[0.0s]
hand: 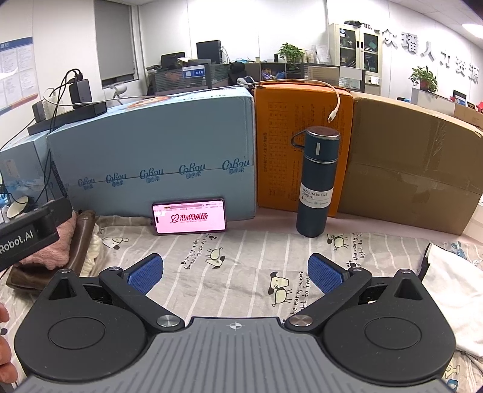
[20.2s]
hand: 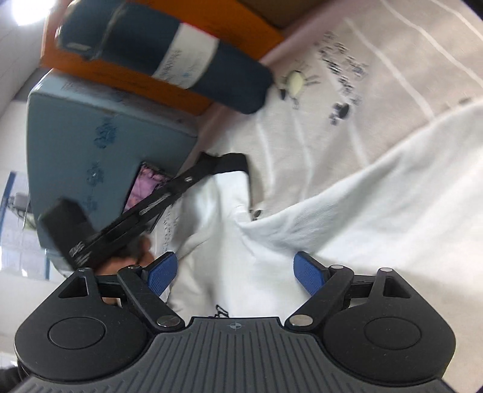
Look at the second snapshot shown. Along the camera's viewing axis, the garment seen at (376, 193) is 0.104 m out.
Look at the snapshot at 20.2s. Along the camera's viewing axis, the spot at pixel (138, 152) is 0.319 m out.
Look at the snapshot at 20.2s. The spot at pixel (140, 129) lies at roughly 0.290 m from the camera.
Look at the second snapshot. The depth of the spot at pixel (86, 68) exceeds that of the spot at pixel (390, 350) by 0.184 m.
